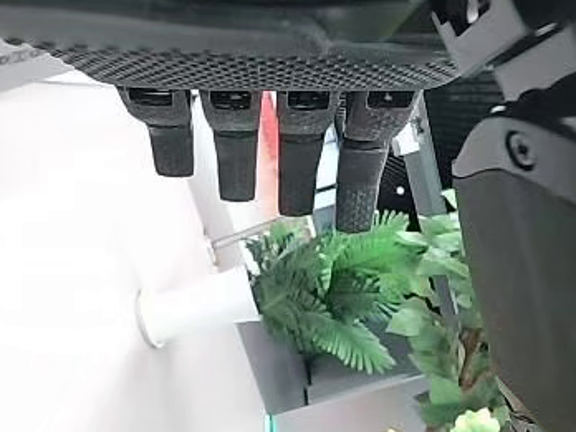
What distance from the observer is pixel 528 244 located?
7.1cm

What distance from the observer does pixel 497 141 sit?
6.9 centimetres

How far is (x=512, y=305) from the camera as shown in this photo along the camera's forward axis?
80 millimetres

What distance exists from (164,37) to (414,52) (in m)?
0.033

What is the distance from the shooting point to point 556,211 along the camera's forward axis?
6.4 cm

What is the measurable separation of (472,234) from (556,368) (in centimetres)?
2.3

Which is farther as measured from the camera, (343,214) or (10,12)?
(343,214)

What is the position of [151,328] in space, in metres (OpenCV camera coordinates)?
(-0.506, 0.417, 1.846)

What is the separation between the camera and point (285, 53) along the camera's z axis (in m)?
0.065

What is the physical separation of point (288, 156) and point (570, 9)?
0.358ft

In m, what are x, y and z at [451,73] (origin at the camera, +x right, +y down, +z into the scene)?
(0.025, -0.021, 0.080)

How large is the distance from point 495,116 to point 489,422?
16.36 inches

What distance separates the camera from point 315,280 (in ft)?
5.187

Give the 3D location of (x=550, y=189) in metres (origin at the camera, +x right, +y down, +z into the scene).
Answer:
(0.032, -0.003, 0.064)

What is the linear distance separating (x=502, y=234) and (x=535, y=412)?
0.112 ft

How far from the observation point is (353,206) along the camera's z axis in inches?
6.65

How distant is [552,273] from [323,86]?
47 mm

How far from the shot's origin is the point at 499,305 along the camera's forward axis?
83 mm

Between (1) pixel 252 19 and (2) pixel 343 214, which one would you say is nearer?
(1) pixel 252 19

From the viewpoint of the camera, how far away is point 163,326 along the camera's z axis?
1845mm

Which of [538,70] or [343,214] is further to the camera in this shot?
[343,214]
